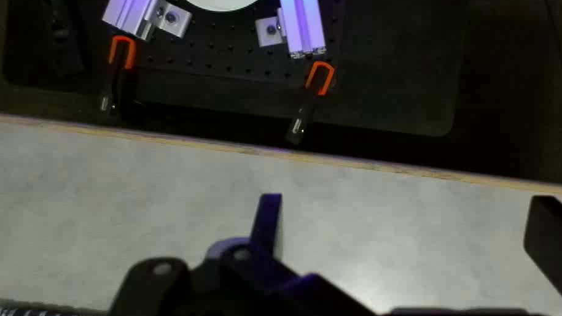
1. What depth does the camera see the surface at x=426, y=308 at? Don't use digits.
Five hundred sixty-four millimetres.
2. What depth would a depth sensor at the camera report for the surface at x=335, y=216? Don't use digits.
Five hundred seventy-two millimetres.
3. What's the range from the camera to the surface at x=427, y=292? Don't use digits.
Five hundred sixty-three millimetres.
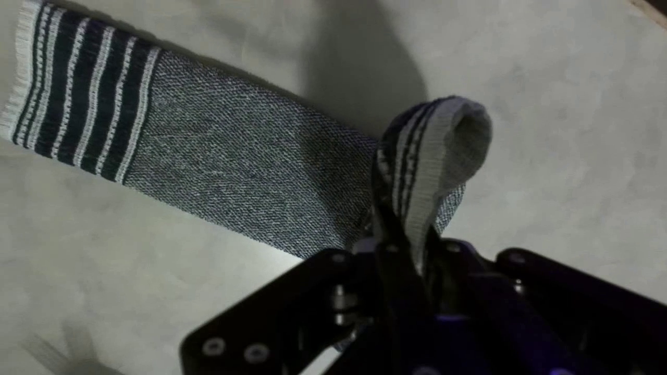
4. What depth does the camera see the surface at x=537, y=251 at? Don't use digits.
Four hundred forty-seven millimetres.
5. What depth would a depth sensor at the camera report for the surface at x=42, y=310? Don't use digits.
Four hundred twenty-three millimetres.
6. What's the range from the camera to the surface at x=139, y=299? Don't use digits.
Four hundred twenty-seven millimetres.
